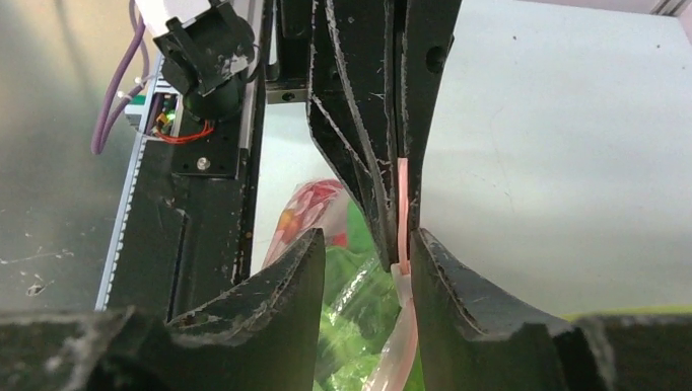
Tell me whether pixel (415, 23) is closer to the camera than pixel (660, 154).
Yes.
Tell me whether pixel (504, 217) is closer to the camera than pixel (412, 45).
No.
Tell me whether pixel (477, 160) is closer to the camera than pixel (568, 35).
Yes.
What's the camera depth reading for pixel (686, 193)? Tell me briefly.
Looking through the camera, pixel (686, 193) is about 570 mm away.
Please determine how far apart pixel (477, 160) and pixel (686, 193) are. Tell me briefly.
From pixel (477, 160) to pixel (686, 193) it is 300 mm.
